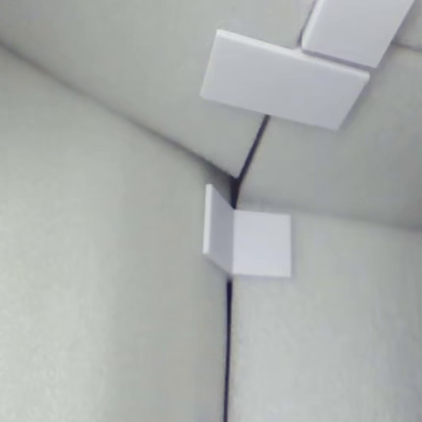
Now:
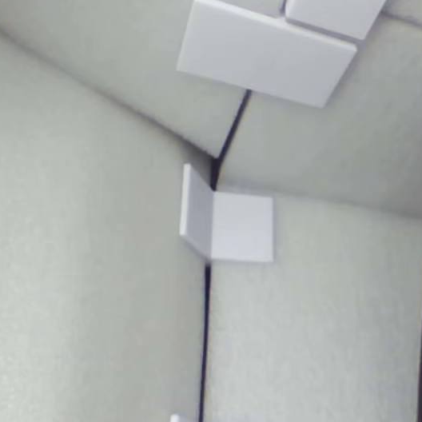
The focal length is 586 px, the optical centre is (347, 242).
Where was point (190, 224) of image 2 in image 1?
[212, 243]
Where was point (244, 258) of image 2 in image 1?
[264, 273]
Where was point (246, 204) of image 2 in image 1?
[265, 221]
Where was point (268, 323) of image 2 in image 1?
[287, 336]
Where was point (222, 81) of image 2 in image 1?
[242, 108]
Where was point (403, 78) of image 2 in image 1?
[414, 102]
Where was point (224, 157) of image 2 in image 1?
[243, 177]
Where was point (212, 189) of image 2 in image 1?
[233, 207]
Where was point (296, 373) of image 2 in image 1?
[314, 385]
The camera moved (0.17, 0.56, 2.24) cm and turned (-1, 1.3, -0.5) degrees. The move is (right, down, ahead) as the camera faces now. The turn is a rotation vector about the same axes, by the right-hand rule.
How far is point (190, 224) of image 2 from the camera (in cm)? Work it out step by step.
Match in image 1: (212, 243)
Lens distortion: small
Without the rotation = (212, 243) rotated by (1, -1.3, 0.5) degrees = (198, 232)
Disparity in x = 198 − 190 = 8 px, too small to triangulate
Depth by eye ≈ 53.1 cm
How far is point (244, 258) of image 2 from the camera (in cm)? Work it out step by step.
Match in image 1: (264, 273)
Lens distortion: small
Without the rotation = (264, 273) rotated by (1, -1.3, 0.5) degrees = (250, 262)
Disparity in x = 250 − 244 = 6 px, too small to triangulate
Depth by eye ≈ 56.7 cm
